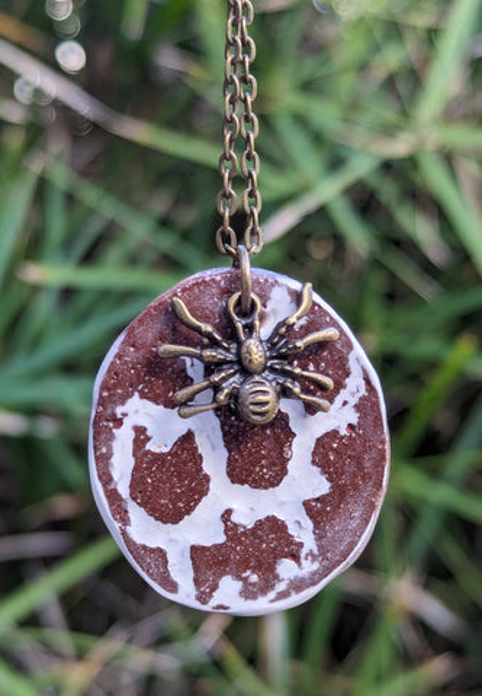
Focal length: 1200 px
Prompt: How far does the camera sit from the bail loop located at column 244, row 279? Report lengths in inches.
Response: Estimated at 5.3 in.

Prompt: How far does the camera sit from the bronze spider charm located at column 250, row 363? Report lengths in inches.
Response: Estimated at 5.3 in.

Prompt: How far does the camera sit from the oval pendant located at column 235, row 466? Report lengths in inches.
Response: Estimated at 5.4 in.

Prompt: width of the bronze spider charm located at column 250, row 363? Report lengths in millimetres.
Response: About 20 mm.

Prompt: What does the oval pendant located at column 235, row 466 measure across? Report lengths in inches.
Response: 1.3 in or so.

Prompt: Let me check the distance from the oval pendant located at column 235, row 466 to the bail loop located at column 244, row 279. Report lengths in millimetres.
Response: roughly 22 mm

